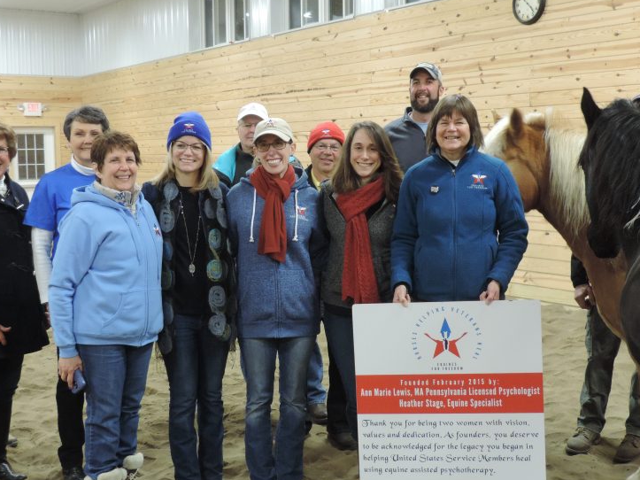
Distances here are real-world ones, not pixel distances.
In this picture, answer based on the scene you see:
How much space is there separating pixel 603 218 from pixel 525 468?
93 centimetres

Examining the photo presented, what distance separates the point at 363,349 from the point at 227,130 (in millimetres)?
7977

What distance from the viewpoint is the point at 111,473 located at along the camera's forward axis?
2.59 metres

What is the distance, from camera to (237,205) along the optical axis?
2.81m

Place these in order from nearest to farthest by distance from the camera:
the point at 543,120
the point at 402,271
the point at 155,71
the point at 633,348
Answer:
the point at 633,348 < the point at 402,271 < the point at 543,120 < the point at 155,71

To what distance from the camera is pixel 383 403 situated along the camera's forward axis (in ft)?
8.62

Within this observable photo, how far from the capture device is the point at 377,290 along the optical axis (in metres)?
2.79

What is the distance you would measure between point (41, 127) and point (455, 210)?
13.0 meters

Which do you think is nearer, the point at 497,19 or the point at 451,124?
the point at 451,124

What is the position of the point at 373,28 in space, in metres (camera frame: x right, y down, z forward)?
(0.59, -2.30, 7.93)

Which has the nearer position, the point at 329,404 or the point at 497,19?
the point at 329,404

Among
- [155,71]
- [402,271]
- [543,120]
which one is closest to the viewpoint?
[402,271]

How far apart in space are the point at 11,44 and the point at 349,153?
12.7m

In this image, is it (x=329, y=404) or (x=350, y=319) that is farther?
(x=329, y=404)

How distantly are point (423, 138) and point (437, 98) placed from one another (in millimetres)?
283

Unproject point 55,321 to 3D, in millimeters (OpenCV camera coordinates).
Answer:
(-925, 286, 2483)

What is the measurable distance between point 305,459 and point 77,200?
1.64 metres

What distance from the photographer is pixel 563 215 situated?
3169 millimetres

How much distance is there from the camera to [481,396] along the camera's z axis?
2.58 meters

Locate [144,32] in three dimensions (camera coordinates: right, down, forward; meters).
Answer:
(-2.96, -3.49, 12.13)

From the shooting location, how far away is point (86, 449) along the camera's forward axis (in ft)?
8.57

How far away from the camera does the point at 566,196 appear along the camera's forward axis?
10.3ft

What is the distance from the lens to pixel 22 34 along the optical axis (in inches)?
538
